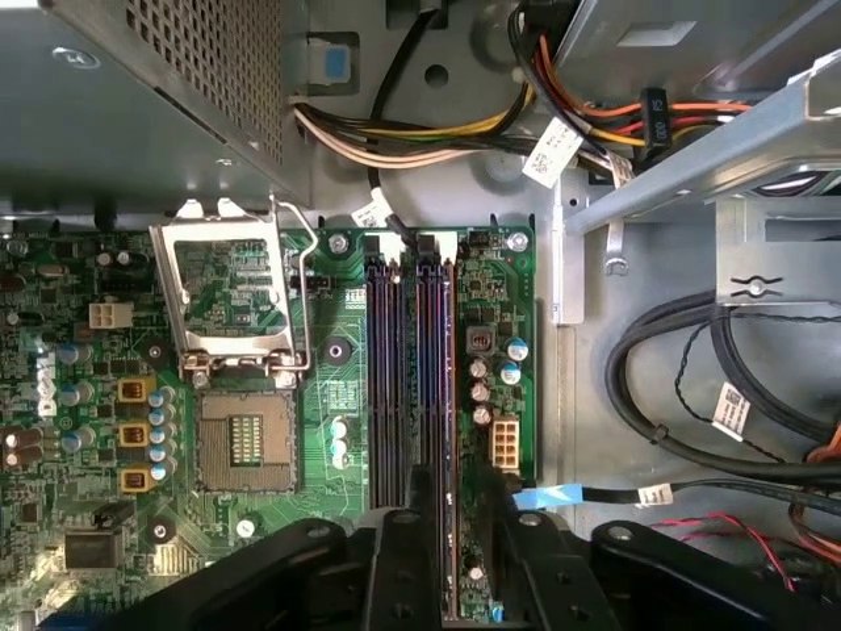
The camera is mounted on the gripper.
**If the ram were pulled directly toward the open processor socket, would it move to the right or left in the image?
a. right
b. left**
b

**If I poke the right side of the ram, as seen in the image, does it move closer to the open processor socket?
a. no
b. yes**
b

**Would the part of the green motherboard seen at (79,434) survive a crop that discards the left half of the image?
a. yes
b. no**
b

